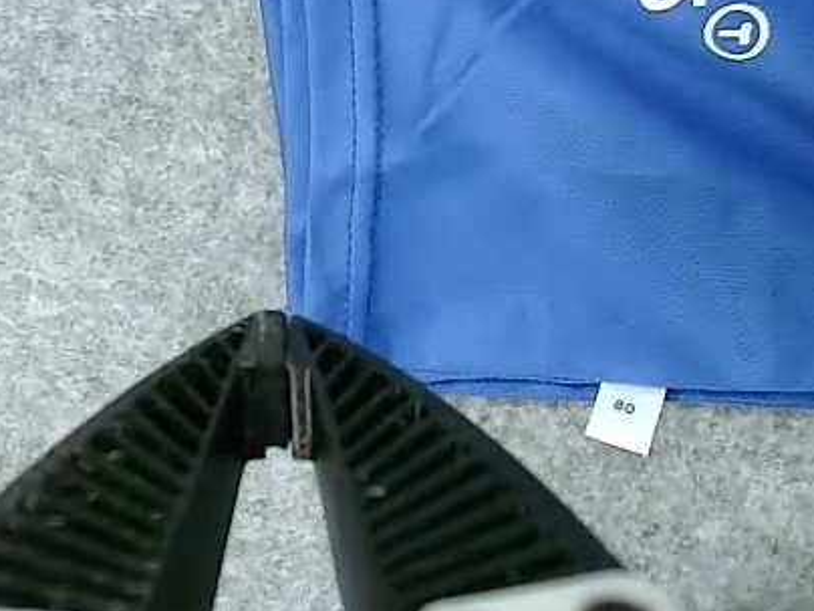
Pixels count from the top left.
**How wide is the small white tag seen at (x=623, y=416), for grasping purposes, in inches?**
Around 0.5 in.

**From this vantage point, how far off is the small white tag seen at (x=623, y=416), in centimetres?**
Around 21.5 cm.

